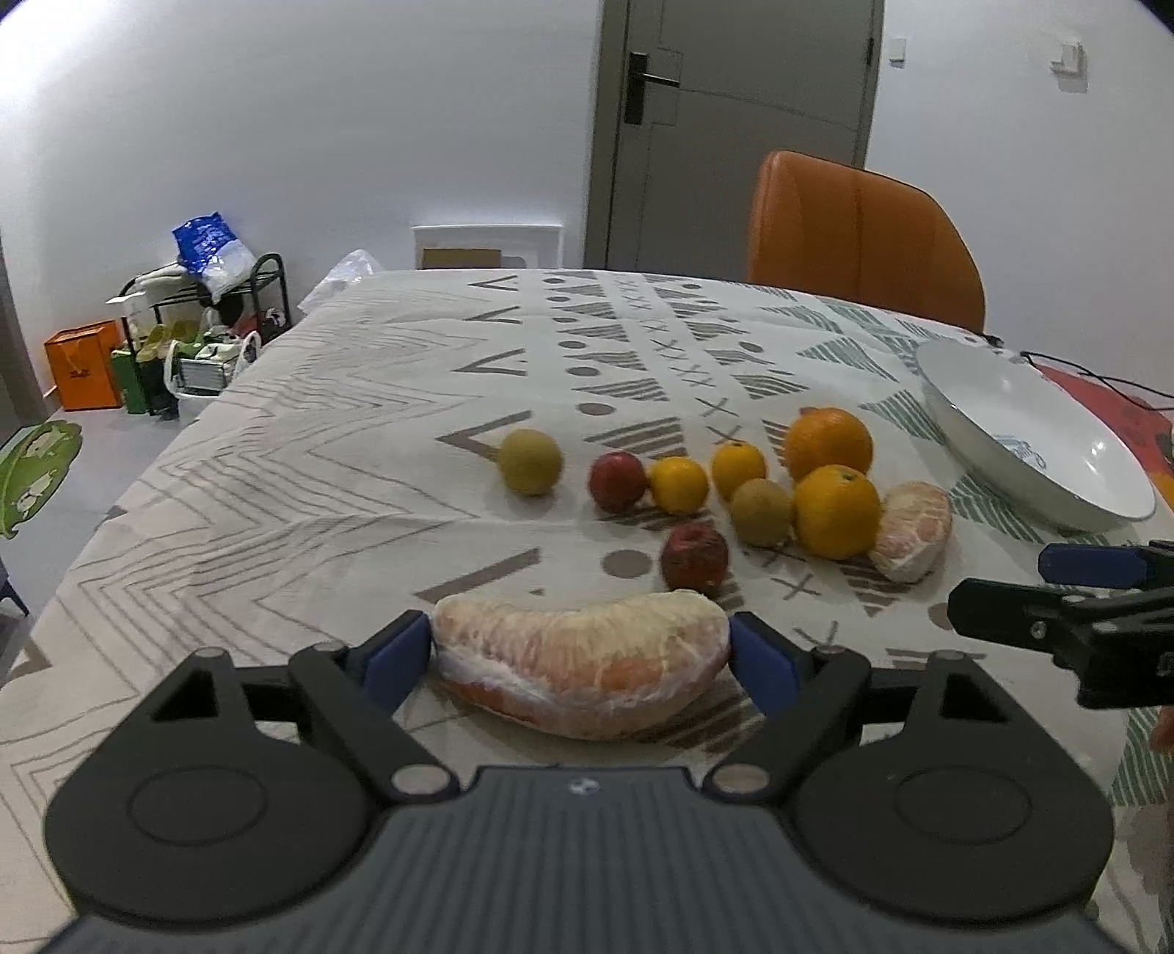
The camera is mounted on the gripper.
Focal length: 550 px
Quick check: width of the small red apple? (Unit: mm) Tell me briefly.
The small red apple: about 24 millimeters.
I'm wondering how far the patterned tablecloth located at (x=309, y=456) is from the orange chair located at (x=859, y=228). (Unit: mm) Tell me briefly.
About 831 millimeters, straight-line.
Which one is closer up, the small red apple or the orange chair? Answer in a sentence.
That would be the small red apple.
